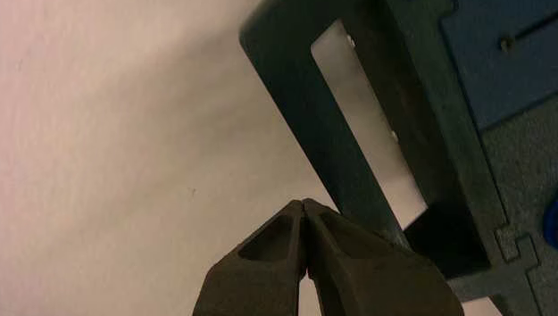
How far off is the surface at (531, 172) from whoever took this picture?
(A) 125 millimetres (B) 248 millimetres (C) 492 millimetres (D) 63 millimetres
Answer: (A) 125 millimetres
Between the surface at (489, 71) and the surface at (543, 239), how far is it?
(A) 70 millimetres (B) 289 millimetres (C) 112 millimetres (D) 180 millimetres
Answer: (A) 70 millimetres
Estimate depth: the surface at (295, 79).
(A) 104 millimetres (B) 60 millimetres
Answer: (A) 104 millimetres
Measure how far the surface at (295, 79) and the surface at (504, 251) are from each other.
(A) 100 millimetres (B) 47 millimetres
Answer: (A) 100 millimetres
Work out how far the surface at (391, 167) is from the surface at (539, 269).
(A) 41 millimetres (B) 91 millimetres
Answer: (B) 91 millimetres
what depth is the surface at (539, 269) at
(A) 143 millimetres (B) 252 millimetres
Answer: (A) 143 millimetres
